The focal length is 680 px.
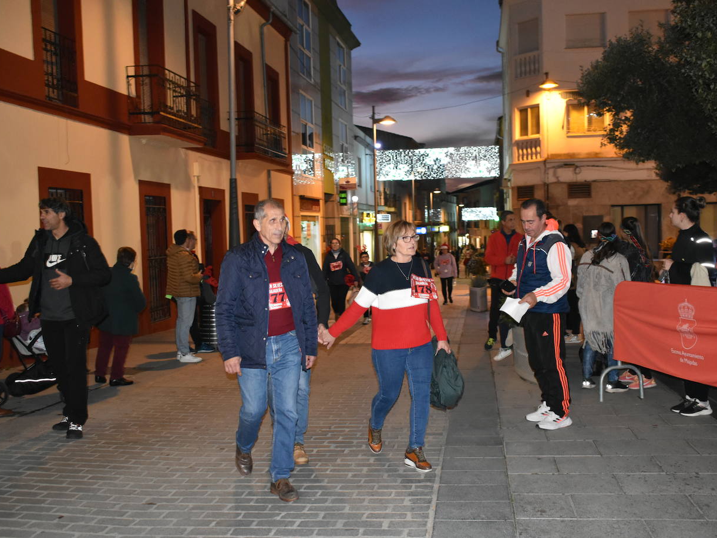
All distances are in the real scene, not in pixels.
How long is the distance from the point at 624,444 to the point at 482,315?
10.5 metres

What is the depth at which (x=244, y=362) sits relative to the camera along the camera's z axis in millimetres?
4420

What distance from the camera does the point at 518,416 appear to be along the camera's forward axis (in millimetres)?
6351

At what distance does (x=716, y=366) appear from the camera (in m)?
5.63

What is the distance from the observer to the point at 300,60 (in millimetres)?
25792

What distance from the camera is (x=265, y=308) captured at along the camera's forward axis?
14.4 feet

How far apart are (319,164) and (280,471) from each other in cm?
2367

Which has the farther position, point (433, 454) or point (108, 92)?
point (108, 92)

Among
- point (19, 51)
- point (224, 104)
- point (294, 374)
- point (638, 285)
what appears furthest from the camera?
point (224, 104)

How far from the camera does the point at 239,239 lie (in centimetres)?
1324

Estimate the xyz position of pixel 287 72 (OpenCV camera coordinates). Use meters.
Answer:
(-2.42, -6.70, 23.10)

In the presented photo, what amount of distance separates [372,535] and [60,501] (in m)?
2.18

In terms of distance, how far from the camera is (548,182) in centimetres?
2703

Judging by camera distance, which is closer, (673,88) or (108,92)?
(108,92)

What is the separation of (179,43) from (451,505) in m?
13.4

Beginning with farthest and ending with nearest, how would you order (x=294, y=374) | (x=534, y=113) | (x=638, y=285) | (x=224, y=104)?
(x=534, y=113) > (x=224, y=104) > (x=638, y=285) > (x=294, y=374)

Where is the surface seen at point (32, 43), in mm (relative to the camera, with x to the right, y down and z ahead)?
(-4977, -3448, 10333)

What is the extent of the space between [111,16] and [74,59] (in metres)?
1.61

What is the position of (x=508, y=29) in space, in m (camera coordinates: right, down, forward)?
(6.31, -10.09, 28.56)

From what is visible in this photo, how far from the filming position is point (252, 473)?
5.01 meters

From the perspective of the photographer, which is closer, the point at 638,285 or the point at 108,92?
the point at 638,285

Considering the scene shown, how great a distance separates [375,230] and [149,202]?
63.6 feet

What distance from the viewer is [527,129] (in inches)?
1094
